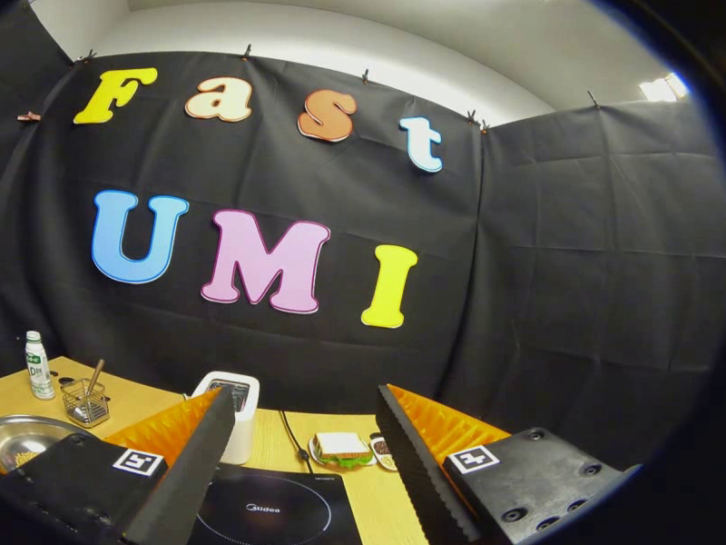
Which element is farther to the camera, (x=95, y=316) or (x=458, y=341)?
(x=458, y=341)

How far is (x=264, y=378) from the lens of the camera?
0.866 m

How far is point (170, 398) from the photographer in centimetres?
61.9

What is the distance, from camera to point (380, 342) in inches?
39.97

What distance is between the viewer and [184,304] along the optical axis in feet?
2.517

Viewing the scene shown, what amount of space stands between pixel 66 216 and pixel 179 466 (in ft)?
3.475

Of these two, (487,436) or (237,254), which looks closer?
(487,436)

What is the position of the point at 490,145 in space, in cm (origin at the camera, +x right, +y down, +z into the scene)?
(66.5, -67.9, 122.4)

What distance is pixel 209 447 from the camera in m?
0.086

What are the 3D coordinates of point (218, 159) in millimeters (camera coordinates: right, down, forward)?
(-450, -416, 796)

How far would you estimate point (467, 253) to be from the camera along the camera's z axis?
3.808ft

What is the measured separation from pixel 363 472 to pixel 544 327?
0.783m

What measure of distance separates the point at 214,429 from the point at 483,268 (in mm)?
1197

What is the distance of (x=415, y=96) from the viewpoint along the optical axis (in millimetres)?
1129

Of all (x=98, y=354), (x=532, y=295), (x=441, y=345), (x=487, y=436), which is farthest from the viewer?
(x=441, y=345)

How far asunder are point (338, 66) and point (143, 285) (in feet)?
4.252

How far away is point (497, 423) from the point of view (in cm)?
87.1

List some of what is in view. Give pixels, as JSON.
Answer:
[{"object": "cooktop", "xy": [266, 520]}, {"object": "pot", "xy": [22, 439]}]
